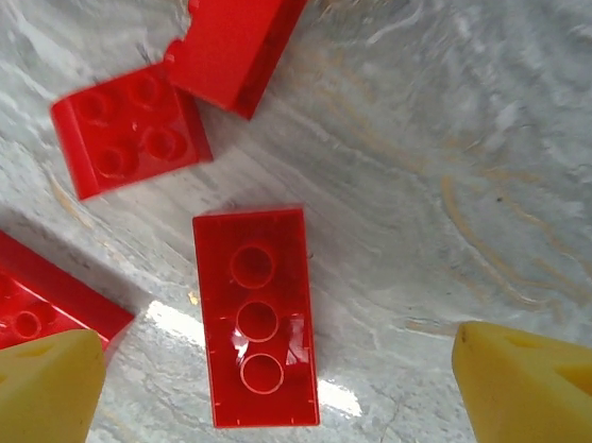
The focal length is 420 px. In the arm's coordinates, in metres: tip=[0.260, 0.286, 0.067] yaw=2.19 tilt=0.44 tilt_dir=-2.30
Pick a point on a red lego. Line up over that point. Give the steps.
Red lego: at (252, 254)
Where the gripper would land: (287, 308)
Error right in the picture ≈ -0.011 m
Error up in the picture ≈ 0.016 m
Picture right, in the arm's axes = (cos(yaw), sin(yaw)) = (cos(2.19), sin(2.19)) = (-0.580, 0.814)
Picture up, in the arm's axes = (-sin(yaw), cos(yaw)) = (-0.814, -0.580)
Move = error right · picture right + error up · picture up = -0.011 · (-0.580, 0.814) + 0.016 · (-0.814, -0.580) = (-0.007, -0.018) m
New position = tip + move = (0.260, 0.286) + (-0.007, -0.018) = (0.253, 0.268) m
Distance to move = √((-0.007)² + (-0.018)²) = 0.019 m
Already lined up (within 0.02 m)? 0.019 < 0.02, so yes
